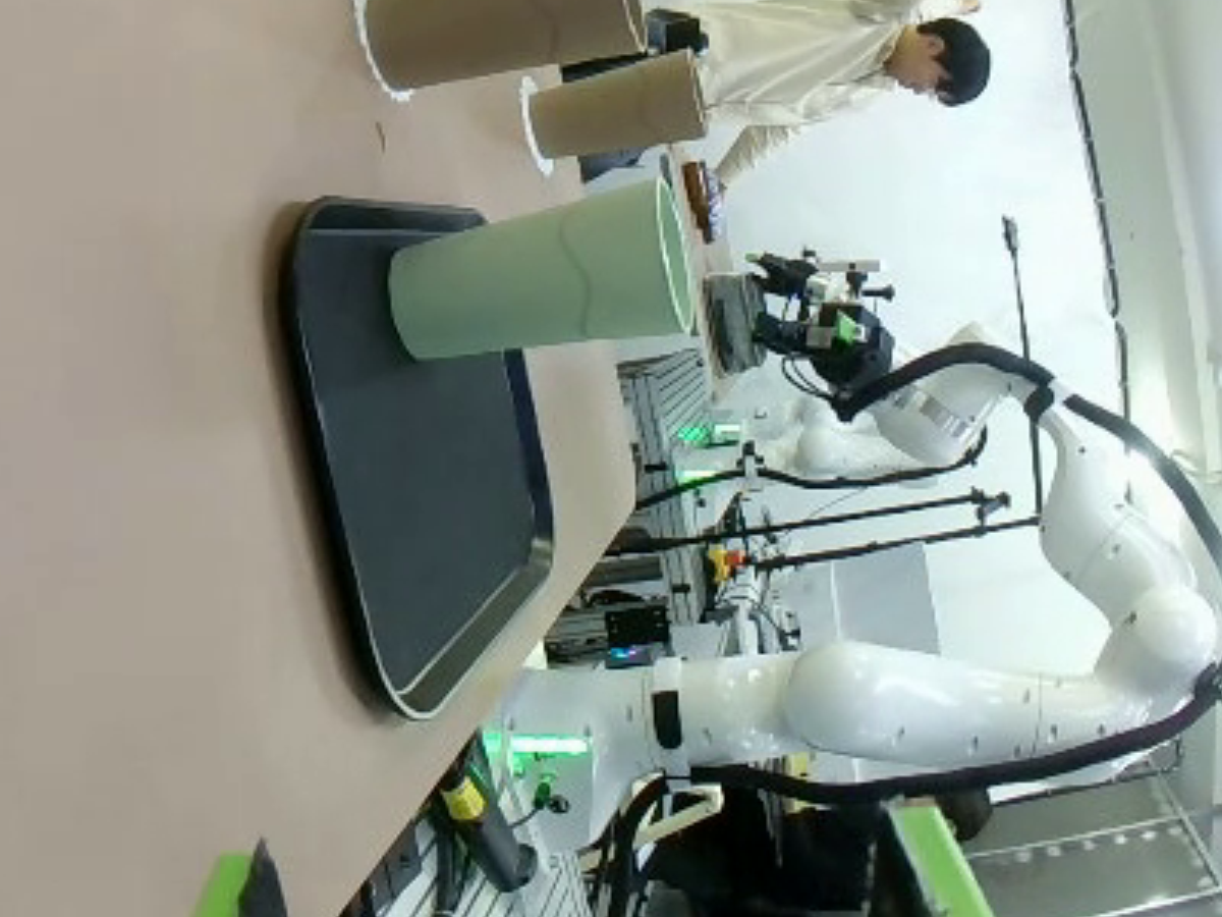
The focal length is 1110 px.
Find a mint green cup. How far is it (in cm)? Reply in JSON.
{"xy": [600, 264], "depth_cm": 55.2}
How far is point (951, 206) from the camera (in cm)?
342.0
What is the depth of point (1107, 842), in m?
3.615
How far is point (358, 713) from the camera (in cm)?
50.1
